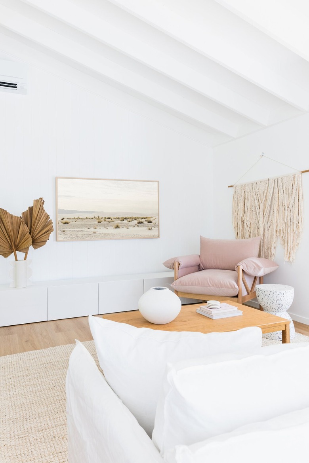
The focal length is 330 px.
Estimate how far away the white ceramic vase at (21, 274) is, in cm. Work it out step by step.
Endpoints: (21, 259), (21, 288)
Physical span ≈ 31.3 cm
Span in the image = 288 - 259 = 29 px
Depth = focal length * physical span / span in the image = 330 * 31.3 / 29 = 356.2 cm
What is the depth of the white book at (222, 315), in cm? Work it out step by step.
Endpoints: (197, 313), (242, 314)
Physical span ≈ 32.7 cm
Span in the image = sqrt((242 - 197)^2 + (314 - 313)^2) = 45 px
Depth = focal length * physical span / span in the image = 330 * 32.7 / 45 = 239.8 cm
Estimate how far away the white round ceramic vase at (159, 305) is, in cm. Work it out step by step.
Endpoints: (138, 305), (181, 305)
Physical span ≈ 28.1 cm
Span in the image = 181 - 138 = 43 px
Depth = focal length * physical span / span in the image = 330 * 28.1 / 43 = 215.7 cm
